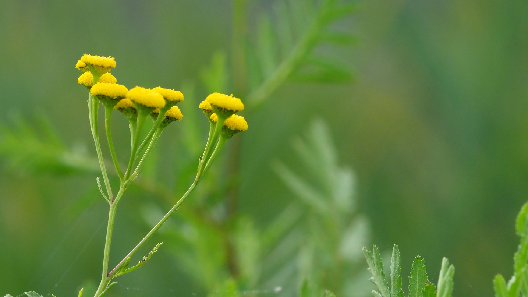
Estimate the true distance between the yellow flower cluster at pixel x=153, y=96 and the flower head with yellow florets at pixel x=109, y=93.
0.5 inches
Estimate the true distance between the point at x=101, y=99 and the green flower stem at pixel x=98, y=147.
0.5 inches
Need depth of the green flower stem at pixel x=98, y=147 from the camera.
7.0 inches
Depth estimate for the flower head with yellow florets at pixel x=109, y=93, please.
7.1 inches
